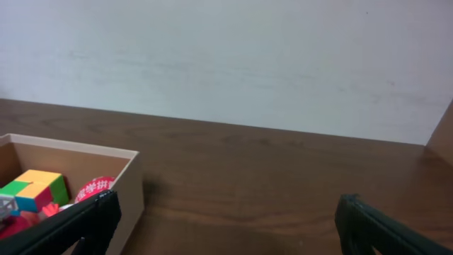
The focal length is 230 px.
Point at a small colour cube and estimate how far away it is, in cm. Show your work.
Location: (33, 197)
Endpoints: (26, 187), (41, 207)
Size in the image = sqrt((41 - 26)^2 + (207 - 187)^2) = 25 px
Real size ≈ 3.2 cm
Distance from the camera = focal length * real size / size in the image = 230 * 3.2 / 25 = 29.4 cm
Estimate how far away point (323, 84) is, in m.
0.570
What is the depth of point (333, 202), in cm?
39.3
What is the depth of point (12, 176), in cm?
32.0
